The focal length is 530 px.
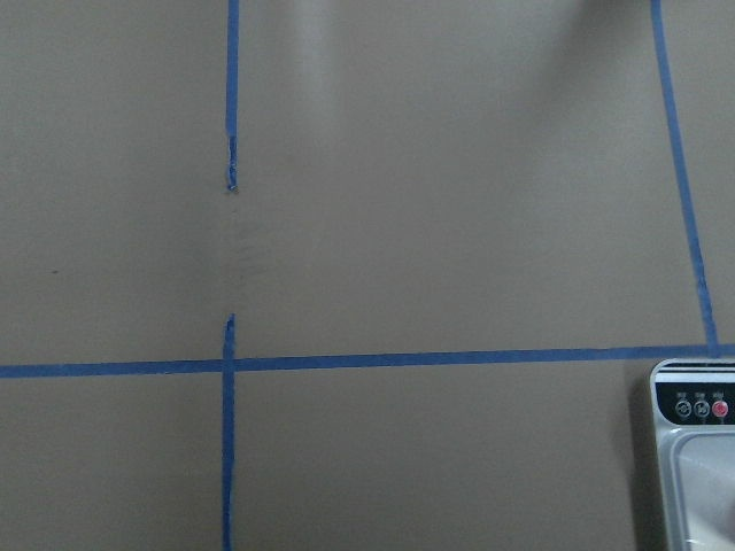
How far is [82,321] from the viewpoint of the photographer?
0.432 meters

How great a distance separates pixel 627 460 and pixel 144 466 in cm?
37.8

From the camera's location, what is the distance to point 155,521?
404 millimetres

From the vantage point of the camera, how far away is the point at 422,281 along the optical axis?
44.6 cm

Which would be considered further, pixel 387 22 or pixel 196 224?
pixel 387 22

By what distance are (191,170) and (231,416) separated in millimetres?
210

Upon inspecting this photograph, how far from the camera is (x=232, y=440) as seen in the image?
41.7 centimetres

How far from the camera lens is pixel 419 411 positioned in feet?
1.394

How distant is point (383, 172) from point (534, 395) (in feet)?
0.736

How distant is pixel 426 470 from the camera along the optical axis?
416 millimetres

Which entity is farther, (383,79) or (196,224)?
(383,79)

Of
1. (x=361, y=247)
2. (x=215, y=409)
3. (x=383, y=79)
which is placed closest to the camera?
(x=215, y=409)

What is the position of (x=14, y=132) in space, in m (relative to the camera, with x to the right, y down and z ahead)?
(-0.307, -0.127, 0.462)

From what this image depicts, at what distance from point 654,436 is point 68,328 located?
0.470 metres

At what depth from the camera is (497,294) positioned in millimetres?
445

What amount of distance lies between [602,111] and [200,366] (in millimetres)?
413

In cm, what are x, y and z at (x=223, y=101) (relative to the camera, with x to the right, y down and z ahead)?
(-12.8, -15.7, 47.3)

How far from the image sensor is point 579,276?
45.0cm

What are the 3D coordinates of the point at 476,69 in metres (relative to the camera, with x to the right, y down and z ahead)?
(0.098, -0.190, 0.485)

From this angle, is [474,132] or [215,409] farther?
[474,132]

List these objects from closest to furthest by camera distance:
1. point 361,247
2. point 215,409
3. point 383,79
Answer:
1. point 215,409
2. point 361,247
3. point 383,79

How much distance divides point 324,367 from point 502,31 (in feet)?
1.135

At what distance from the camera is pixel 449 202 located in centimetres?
46.0
